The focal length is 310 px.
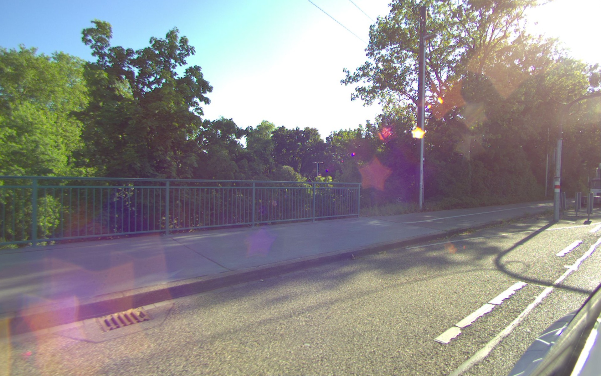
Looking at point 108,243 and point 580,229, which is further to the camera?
point 580,229

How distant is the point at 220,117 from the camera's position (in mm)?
11500

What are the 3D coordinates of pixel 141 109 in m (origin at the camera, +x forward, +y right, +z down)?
(7.90, -3.95, -1.83)

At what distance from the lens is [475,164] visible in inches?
857

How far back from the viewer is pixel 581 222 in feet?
42.6

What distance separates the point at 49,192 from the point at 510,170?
32960 millimetres

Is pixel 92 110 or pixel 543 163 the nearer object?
pixel 92 110

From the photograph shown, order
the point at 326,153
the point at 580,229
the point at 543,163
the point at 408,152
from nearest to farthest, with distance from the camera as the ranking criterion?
the point at 580,229
the point at 408,152
the point at 543,163
the point at 326,153

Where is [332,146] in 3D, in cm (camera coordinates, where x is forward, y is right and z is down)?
(5841, 675, -678)

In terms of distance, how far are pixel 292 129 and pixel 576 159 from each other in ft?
163

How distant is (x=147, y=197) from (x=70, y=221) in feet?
5.34

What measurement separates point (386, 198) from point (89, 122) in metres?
15.5

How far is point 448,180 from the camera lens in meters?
20.2

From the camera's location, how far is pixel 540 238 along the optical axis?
9000 mm

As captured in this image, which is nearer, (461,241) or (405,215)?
(461,241)

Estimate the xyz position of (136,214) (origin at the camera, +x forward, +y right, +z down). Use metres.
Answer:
(8.52, -4.40, 0.80)

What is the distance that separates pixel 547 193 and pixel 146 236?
40302 mm

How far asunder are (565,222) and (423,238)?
8.86 m

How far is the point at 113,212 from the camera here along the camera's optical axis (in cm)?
759

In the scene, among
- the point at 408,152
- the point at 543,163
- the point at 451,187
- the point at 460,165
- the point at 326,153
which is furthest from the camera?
the point at 326,153

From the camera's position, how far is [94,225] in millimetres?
6854

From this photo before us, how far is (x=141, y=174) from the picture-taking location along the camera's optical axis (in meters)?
7.83

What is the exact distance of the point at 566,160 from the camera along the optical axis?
41.8 m
